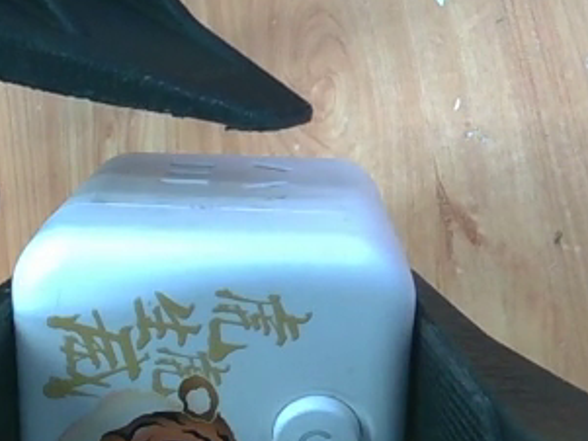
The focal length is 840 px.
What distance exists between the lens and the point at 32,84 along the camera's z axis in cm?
12.0

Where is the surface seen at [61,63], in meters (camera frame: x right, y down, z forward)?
(-0.033, -0.023, 0.118)

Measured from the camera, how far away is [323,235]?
116 millimetres

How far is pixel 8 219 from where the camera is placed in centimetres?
34.6

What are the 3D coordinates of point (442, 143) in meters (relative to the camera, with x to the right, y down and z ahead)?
(0.046, -0.024, 0.264)

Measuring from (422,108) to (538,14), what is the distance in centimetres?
4.4

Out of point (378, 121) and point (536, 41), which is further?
point (378, 121)

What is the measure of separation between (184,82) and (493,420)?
6.5 cm

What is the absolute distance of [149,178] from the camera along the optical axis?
141mm

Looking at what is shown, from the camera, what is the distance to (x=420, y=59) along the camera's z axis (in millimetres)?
270

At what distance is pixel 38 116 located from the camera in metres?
0.346

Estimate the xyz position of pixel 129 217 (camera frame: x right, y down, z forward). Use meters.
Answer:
(-0.024, -0.001, 0.120)

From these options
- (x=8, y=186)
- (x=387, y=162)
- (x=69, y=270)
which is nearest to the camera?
(x=69, y=270)

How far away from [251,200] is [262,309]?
2.1cm

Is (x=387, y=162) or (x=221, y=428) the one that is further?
(x=387, y=162)

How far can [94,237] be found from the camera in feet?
0.378

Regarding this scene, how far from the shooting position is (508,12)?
259mm

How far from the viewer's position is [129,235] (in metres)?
0.115

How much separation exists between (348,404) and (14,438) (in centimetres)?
5.0

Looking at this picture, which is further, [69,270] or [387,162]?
[387,162]

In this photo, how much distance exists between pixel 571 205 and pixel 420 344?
0.466 ft

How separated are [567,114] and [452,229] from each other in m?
0.048

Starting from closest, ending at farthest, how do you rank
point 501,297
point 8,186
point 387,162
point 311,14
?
point 501,297 → point 387,162 → point 311,14 → point 8,186
